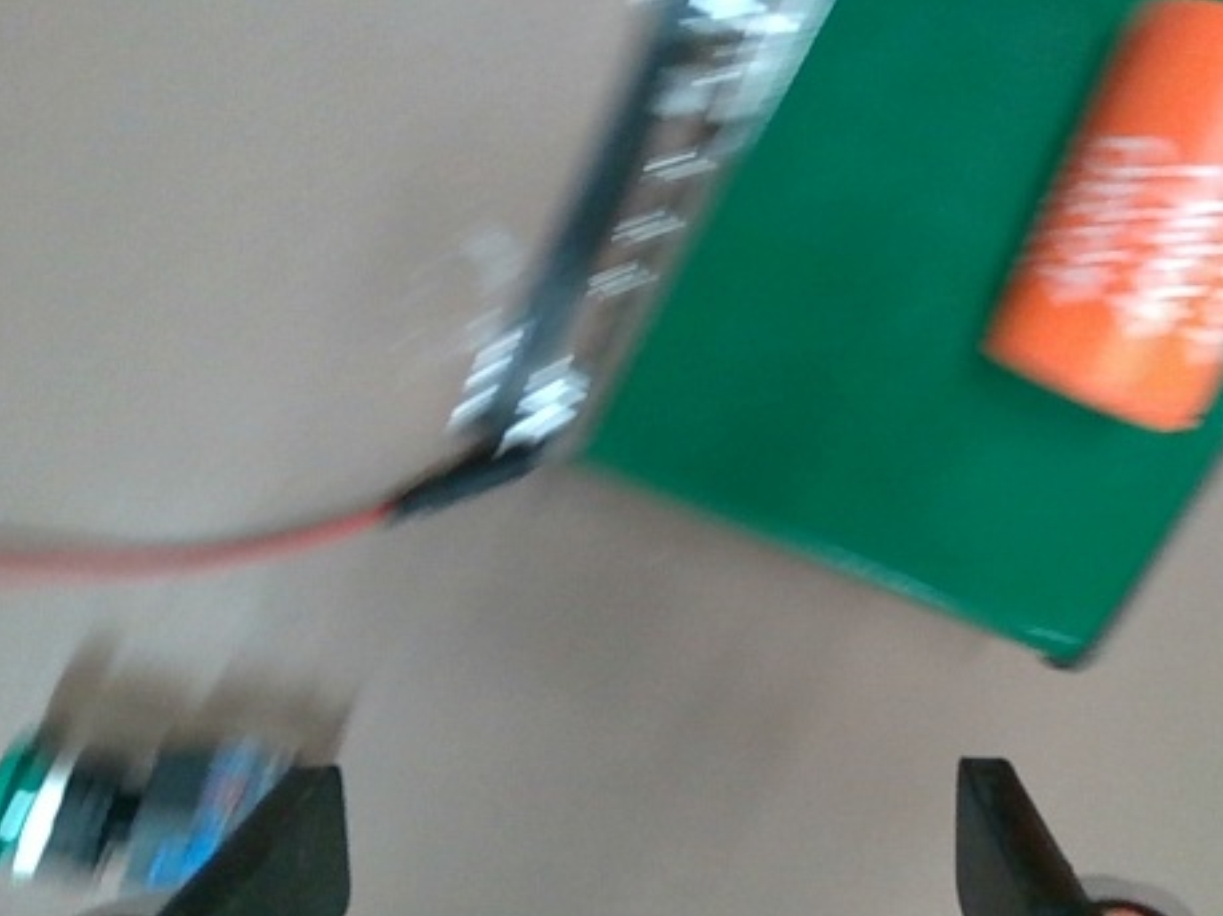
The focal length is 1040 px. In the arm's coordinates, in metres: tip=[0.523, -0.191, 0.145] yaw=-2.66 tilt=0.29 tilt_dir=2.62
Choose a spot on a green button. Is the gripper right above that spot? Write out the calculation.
Green button: at (92, 797)
Spot straight below the gripper: (606, 436)
Offset right in the picture ≈ -0.153 m
Offset up in the picture ≈ -0.087 m
Picture right, in the arm's axes = (cos(yaw), sin(yaw)) = (cos(-2.66), sin(-2.66)) = (-0.886, -0.463)
Picture up, in the arm's axes = (-sin(yaw), cos(yaw)) = (0.463, -0.886)
Move = offset right × picture right + offset up × picture up = -0.153 × (-0.886, -0.463) + (-0.087) × (0.463, -0.886) = (0.095, 0.148) m
Target = tip + move = (0.523, -0.191) + (0.095, 0.148) = (0.618, -0.043) m
Length of the move = √(0.095² + 0.148²) = 0.176 m
Lined up (within 0.02 m)? 0.176 ≥ 0.02, so no
